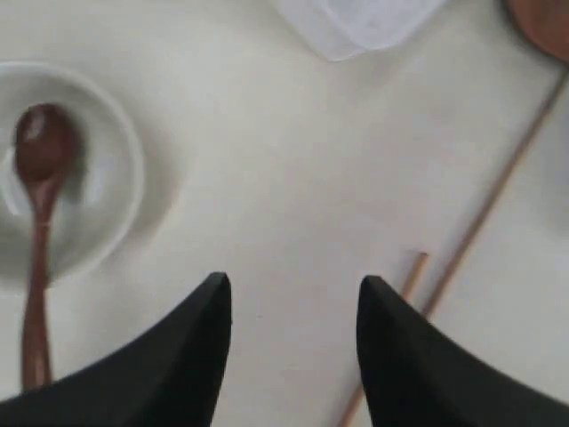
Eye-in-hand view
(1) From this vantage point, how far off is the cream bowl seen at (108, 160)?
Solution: 292 mm.
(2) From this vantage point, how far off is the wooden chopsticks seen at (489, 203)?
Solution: 334 mm.
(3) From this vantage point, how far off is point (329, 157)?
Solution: 319 mm.
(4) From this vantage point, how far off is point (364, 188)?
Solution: 323 mm.
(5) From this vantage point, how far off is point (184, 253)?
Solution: 314 mm.
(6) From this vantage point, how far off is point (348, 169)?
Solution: 321 mm.
